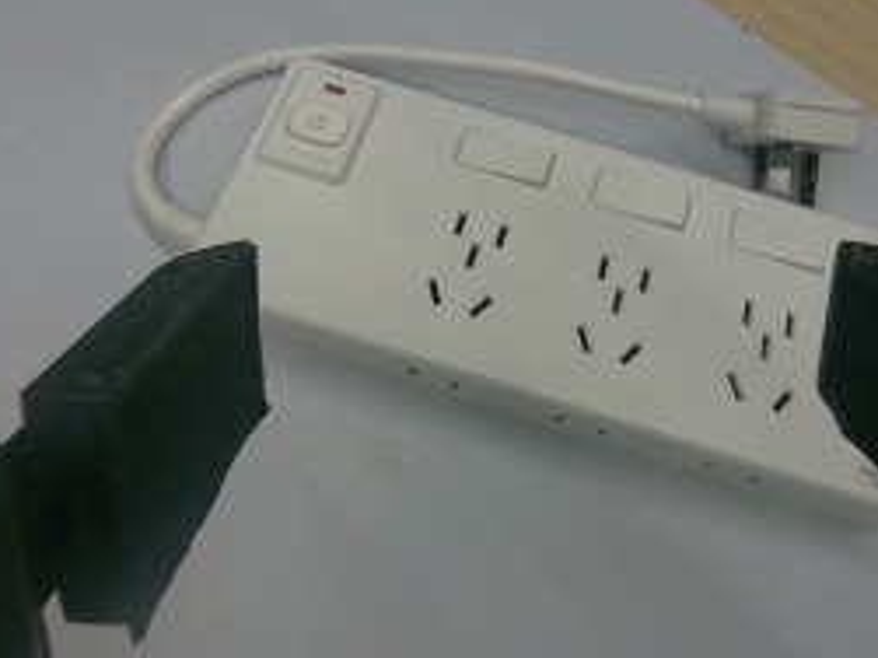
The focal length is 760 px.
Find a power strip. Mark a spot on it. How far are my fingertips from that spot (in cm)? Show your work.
Where the fingertips would meet: at (531, 281), depth ≈ 11.2 cm
Power strip: at (557, 281), depth ≈ 22.2 cm
Ahead = object depth − fingertip depth = 22.2 − 11.2 = 11.0 cm
Right of the fingertips ≈ 1.6 cm
Down from the fingertips ≈ 0.7 cm
Straight-line distance = √(ahead² + right² + down²) = √(11.0² + 1.6² + 0.7²) = 11.1 cm
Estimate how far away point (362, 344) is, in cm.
21.2
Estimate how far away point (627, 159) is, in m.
0.244
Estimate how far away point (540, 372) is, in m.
0.209
